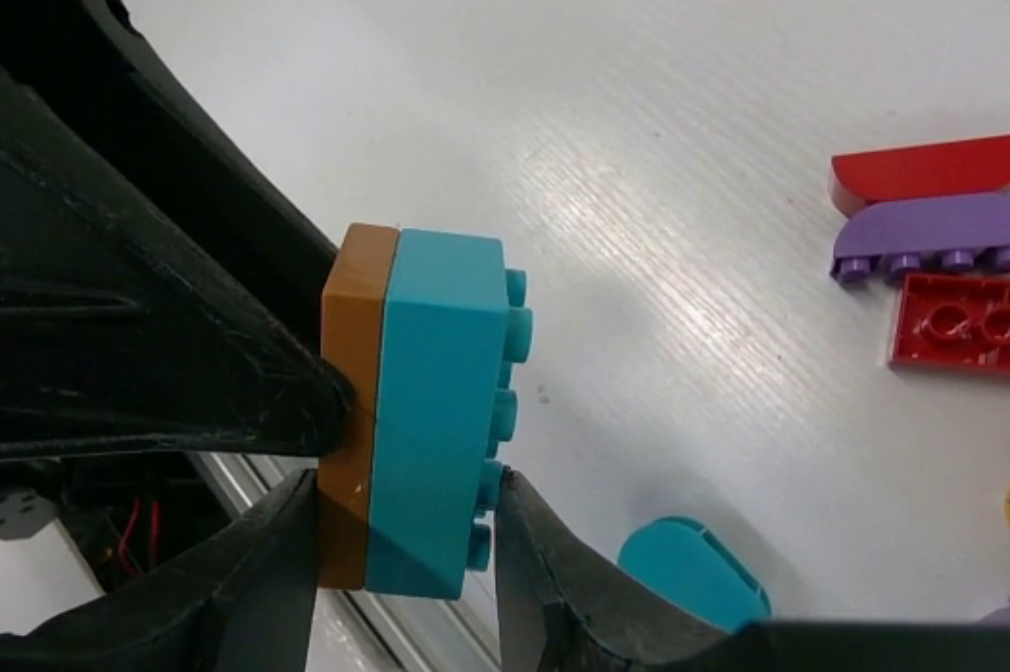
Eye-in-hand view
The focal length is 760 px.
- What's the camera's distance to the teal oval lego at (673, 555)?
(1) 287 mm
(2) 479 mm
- (1)
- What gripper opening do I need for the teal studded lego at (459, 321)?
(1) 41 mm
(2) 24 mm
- (2)
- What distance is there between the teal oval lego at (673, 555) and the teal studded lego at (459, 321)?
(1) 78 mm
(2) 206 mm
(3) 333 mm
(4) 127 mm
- (2)
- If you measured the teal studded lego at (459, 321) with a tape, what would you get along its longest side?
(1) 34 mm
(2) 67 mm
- (2)
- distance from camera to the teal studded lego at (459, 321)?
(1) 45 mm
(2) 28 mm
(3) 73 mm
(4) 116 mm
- (4)
